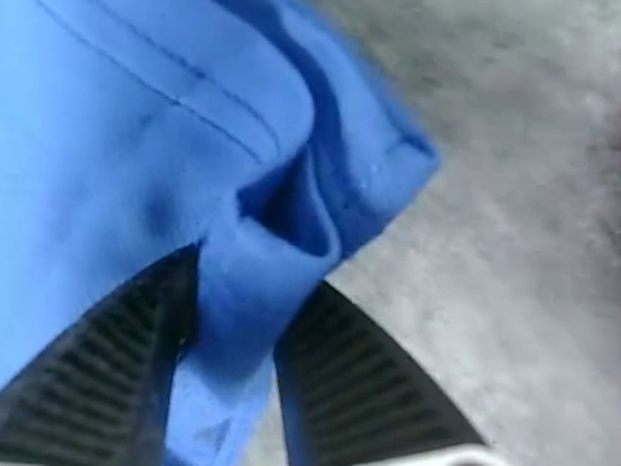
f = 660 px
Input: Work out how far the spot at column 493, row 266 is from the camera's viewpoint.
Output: 13.3 cm
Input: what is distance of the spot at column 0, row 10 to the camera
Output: 11.8 cm
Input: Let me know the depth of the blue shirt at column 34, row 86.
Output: 12.2 cm
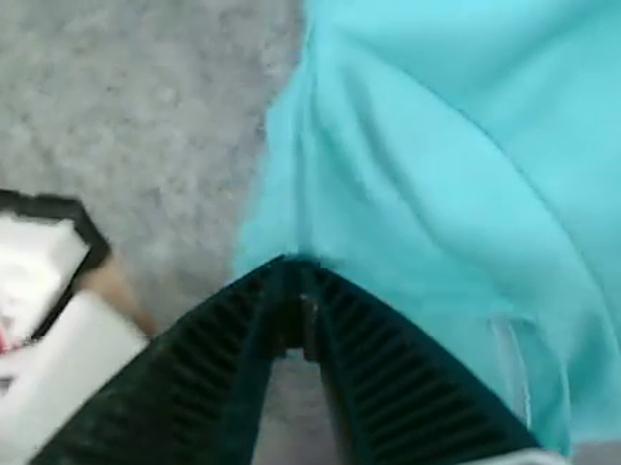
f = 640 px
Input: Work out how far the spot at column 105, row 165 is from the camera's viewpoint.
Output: 16.0 cm
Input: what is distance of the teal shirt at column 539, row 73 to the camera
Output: 13.2 cm
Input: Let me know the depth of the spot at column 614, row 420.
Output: 17.2 cm
